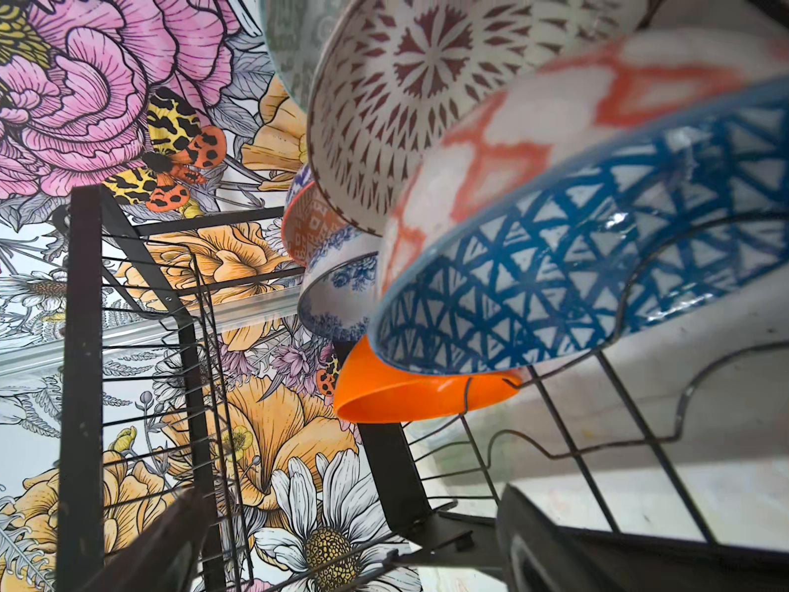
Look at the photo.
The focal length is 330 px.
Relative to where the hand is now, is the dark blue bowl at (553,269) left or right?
Pretty sure it's right.

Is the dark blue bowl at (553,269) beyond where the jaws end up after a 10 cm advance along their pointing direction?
no

